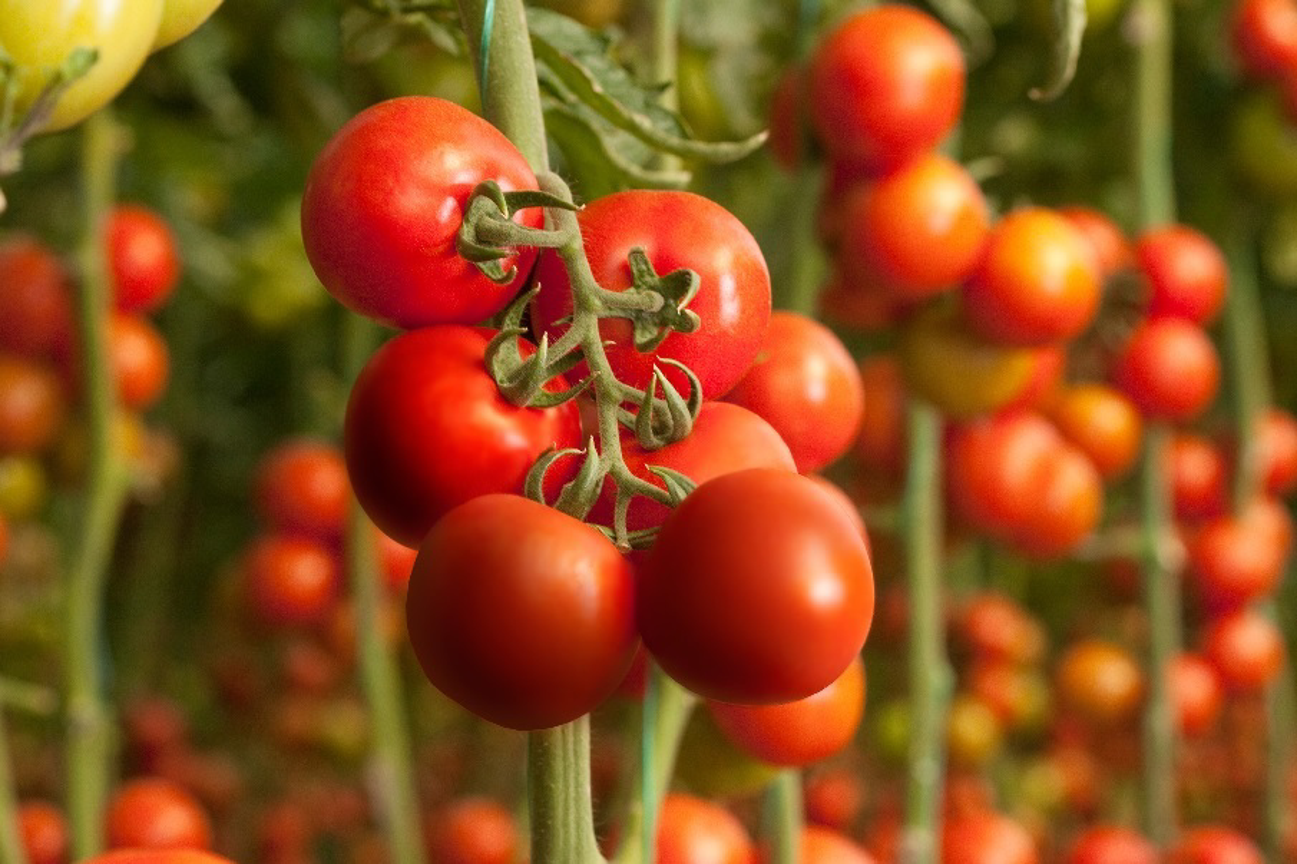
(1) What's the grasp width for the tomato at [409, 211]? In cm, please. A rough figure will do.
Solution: around 5 cm
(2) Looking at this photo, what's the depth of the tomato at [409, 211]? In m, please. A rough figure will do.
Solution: around 0.38 m
